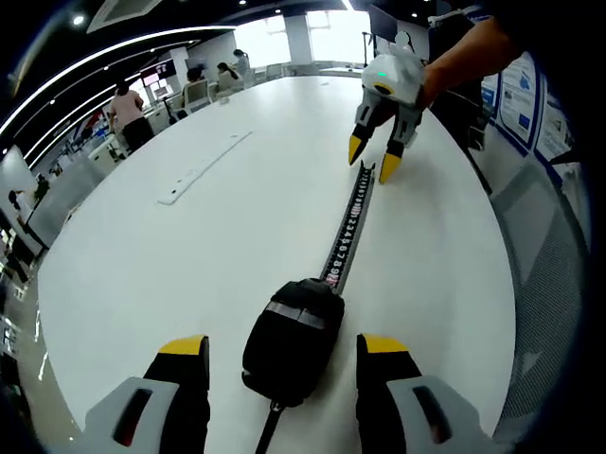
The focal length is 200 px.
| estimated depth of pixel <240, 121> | 0.539 metres |
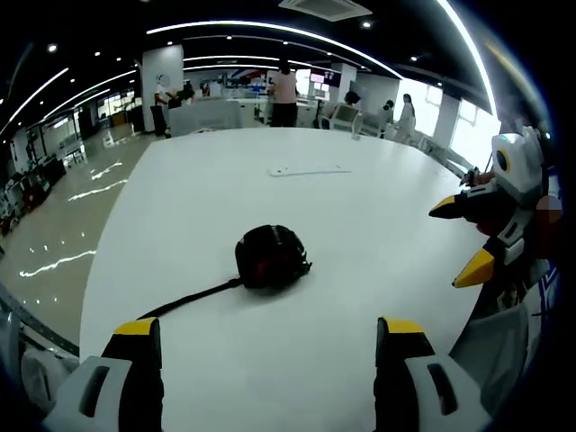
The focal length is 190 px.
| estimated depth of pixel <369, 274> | 0.287 metres |
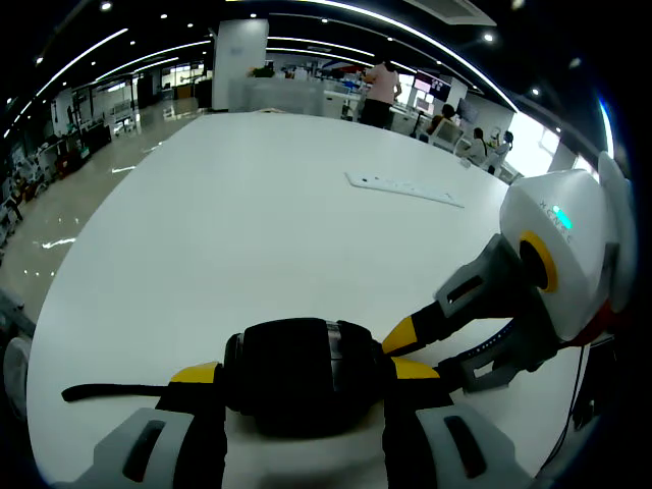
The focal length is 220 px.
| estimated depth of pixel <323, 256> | 0.224 metres |
